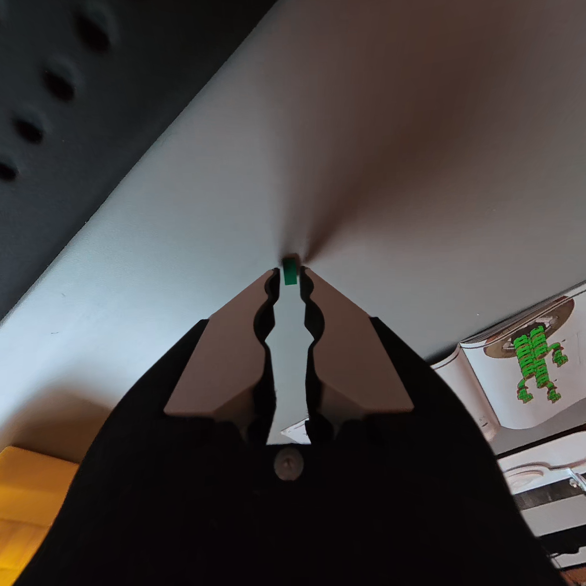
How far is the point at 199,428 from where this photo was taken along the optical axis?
6.1 cm

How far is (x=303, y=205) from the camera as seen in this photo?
0.449ft

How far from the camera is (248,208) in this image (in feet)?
0.445

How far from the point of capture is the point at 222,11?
0.279 feet

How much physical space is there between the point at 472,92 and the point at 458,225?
6.6 centimetres

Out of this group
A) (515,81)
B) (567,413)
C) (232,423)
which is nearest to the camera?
(232,423)

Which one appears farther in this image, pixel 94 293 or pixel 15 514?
pixel 15 514

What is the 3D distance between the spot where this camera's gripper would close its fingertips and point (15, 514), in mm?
310

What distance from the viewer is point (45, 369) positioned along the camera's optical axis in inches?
7.35

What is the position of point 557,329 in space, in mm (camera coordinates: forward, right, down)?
(204, 219, 30)

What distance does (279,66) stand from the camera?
105 millimetres

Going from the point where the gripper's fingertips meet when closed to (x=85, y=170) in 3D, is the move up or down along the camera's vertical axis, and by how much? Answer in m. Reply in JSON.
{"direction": "up", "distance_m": 0.038}

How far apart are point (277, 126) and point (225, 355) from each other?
10.6cm

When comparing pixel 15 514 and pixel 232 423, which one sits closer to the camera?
pixel 232 423

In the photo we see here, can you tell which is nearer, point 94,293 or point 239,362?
point 239,362

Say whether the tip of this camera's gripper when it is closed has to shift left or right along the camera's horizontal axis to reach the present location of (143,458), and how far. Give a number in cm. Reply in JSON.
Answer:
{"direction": "left", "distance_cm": 3.1}

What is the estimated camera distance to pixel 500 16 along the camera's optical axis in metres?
0.101

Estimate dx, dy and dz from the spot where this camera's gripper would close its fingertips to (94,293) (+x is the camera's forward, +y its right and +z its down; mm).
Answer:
(2, -124, 13)

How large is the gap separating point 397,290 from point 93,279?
197mm

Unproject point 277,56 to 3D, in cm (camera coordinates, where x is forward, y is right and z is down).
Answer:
(10.3, -0.6, -9.9)

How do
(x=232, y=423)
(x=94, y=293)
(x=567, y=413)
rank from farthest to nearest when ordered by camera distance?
(x=567, y=413)
(x=94, y=293)
(x=232, y=423)

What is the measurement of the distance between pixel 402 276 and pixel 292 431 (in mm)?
202

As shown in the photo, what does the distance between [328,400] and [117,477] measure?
0.051m

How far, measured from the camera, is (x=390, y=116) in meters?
0.117

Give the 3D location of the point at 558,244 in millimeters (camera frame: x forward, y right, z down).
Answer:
(164, 177, -32)

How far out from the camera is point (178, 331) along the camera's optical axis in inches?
7.00

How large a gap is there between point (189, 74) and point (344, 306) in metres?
0.109
